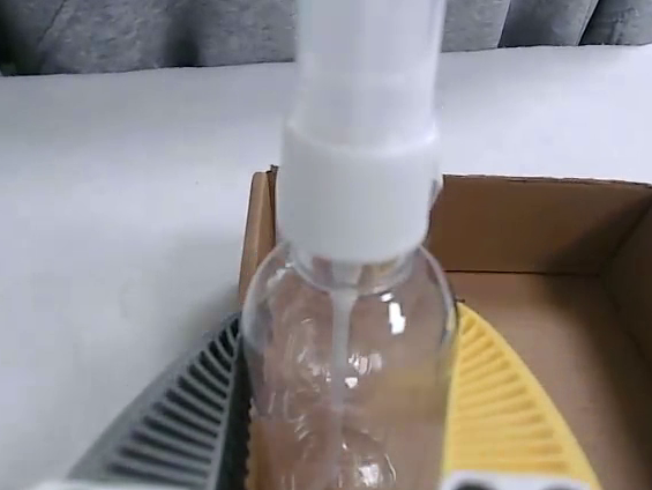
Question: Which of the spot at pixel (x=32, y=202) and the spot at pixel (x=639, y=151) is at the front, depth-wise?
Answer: The spot at pixel (x=32, y=202)

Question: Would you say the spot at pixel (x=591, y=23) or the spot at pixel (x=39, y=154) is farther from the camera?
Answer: The spot at pixel (x=591, y=23)

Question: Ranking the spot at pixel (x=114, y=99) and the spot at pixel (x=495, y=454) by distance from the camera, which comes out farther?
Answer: The spot at pixel (x=114, y=99)

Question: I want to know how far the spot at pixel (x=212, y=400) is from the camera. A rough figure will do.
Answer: 10 centimeters

